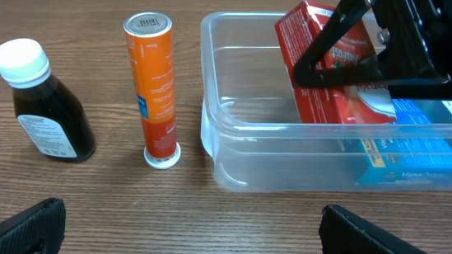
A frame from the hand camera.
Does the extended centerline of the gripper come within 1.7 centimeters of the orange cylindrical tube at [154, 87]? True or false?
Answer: False
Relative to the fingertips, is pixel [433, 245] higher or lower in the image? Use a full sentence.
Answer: In the image, pixel [433, 245] appears lower than the fingertips.
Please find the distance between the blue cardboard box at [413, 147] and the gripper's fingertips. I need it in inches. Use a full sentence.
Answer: The distance from the fingertips to the blue cardboard box at [413, 147] is 6.6 inches.
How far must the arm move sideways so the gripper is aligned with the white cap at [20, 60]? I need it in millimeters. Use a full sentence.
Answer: The left/right displacement of the white cap at [20, 60] relative to the tool tip is 108 millimeters to the left.
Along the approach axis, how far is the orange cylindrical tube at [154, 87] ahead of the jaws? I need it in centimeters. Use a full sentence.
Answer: Along the gripper's pointing direction, the orange cylindrical tube at [154, 87] lies ahead of the fingertips by 9.2 centimeters.
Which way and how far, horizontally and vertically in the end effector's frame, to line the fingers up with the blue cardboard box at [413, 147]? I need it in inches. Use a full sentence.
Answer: To center the blue cardboard box at [413, 147] on the tool axis, the gripper moves 5.7 inches to the right and 0.8 inches down.
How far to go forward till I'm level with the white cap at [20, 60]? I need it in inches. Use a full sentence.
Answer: Depth-wise, along the approach, the white cap at [20, 60] lies in front of the fingers by 3.8 inches.
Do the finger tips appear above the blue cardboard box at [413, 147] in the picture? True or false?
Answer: False.
